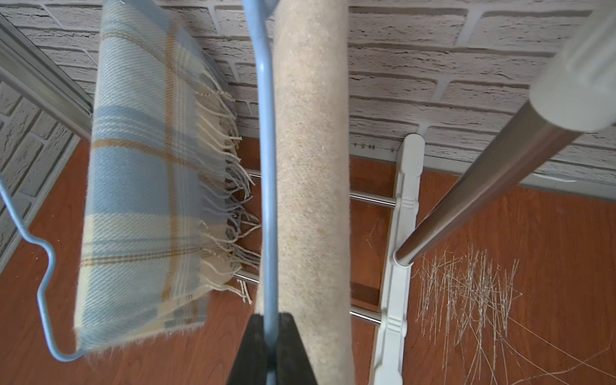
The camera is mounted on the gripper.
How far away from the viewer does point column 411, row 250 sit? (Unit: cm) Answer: Point column 411, row 250 sits 33.4cm from the camera.
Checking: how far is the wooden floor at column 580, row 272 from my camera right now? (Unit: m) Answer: Along the camera's viewing axis, the wooden floor at column 580, row 272 is 0.436m out.
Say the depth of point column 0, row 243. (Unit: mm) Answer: Seen from the camera, point column 0, row 243 lies at a depth of 540mm.
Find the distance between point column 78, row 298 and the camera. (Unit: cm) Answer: Point column 78, row 298 appears at a camera distance of 19.6cm.
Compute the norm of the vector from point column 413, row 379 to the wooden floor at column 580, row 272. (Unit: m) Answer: A straight line from point column 413, row 379 to the wooden floor at column 580, row 272 would be 0.263m long.
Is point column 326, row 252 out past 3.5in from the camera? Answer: yes
